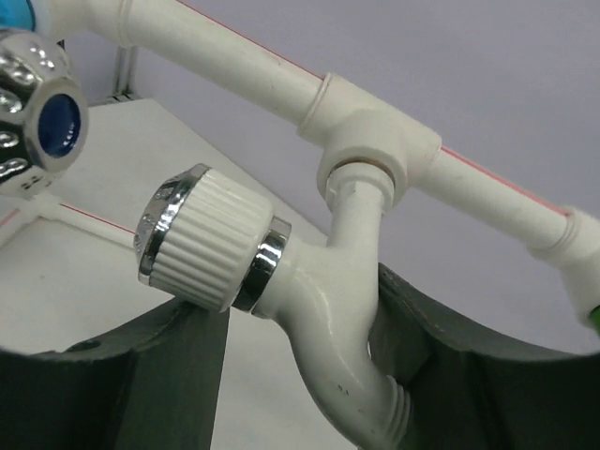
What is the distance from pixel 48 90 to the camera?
0.252ft

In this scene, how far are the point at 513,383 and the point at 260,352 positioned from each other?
48.6 cm

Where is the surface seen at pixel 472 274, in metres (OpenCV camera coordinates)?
(0.302, 0.078, 0.643)

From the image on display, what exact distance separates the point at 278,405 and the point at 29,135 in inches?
17.95

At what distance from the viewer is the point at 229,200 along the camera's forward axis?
0.302 feet

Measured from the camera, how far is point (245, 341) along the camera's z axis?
0.503 metres

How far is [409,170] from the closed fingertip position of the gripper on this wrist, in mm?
71

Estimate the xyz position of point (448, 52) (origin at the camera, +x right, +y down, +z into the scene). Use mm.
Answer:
(212, -254, 520)

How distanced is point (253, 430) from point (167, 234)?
0.416m

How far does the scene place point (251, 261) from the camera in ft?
0.294

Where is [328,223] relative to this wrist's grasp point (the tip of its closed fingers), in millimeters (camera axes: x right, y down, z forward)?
(57, -30, 591)

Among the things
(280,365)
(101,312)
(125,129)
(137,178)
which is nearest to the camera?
(101,312)

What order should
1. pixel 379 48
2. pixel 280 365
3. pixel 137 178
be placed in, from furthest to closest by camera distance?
pixel 137 178 > pixel 379 48 > pixel 280 365

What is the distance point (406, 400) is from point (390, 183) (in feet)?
0.268

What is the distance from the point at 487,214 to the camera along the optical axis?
184 mm

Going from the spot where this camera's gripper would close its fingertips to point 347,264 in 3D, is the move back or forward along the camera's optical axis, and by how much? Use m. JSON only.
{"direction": "back", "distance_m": 0.045}

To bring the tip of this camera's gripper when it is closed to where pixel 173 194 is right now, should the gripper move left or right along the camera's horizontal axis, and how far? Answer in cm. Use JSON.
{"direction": "left", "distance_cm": 3.0}

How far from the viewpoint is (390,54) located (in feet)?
1.828

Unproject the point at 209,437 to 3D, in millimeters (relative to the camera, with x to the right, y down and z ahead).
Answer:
(-28, 64, 112)

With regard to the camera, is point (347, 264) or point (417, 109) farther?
point (417, 109)

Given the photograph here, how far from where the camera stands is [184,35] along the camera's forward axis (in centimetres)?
15.2

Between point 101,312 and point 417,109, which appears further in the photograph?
point 417,109

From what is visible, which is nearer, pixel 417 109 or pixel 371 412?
pixel 371 412

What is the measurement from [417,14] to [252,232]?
55.8cm

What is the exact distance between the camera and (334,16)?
573 millimetres

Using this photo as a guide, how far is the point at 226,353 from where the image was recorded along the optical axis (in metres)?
0.479
